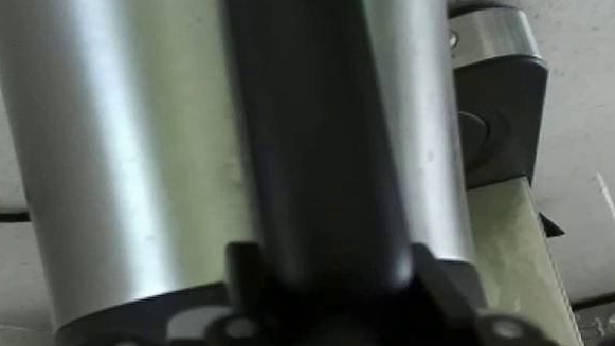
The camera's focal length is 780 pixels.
So which is further, the machine at (486, 124) or the pot at (120, 99)?
Answer:
the machine
So how far is pixel (462, 62) from the machine at (486, 124)?
Answer:
~2.6 inches
What's the spatial distance between the pot at (120, 99) and pixel (254, 272)?
Answer:
~2.7 inches
